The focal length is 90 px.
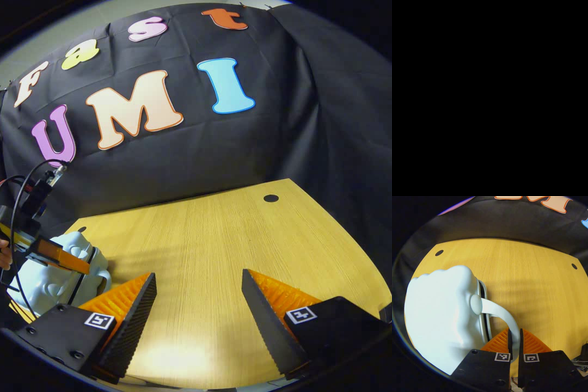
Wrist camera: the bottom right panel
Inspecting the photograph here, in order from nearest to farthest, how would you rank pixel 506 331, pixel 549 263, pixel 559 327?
pixel 506 331
pixel 559 327
pixel 549 263

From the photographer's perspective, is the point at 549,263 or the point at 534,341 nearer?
the point at 534,341

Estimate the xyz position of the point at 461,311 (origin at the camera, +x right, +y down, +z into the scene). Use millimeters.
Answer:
(-45, 29, 126)

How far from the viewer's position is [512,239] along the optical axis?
0.410 metres

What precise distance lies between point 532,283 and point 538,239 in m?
0.336

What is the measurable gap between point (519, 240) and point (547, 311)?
0.463 m

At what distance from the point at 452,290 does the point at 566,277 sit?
46.0 cm

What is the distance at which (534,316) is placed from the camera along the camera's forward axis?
0.240 meters

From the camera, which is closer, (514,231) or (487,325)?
(487,325)

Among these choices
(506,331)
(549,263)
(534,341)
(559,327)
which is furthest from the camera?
(549,263)

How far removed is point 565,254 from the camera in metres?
0.367

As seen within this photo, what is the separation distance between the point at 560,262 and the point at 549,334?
16.69 inches

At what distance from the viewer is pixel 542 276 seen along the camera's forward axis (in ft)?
0.989

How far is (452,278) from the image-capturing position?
14.4 cm

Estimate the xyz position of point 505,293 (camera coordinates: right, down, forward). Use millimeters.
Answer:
(51, -4, 279)

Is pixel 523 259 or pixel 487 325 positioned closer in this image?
pixel 487 325

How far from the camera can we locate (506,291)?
11.12 inches

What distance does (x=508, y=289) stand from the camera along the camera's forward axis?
0.933 ft

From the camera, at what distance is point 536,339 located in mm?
93

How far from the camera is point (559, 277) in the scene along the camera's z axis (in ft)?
0.974

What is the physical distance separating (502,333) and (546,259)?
426 mm

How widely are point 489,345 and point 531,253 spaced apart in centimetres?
45.4

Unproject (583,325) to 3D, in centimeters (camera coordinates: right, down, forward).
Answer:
(39.6, 17.0, 19.0)
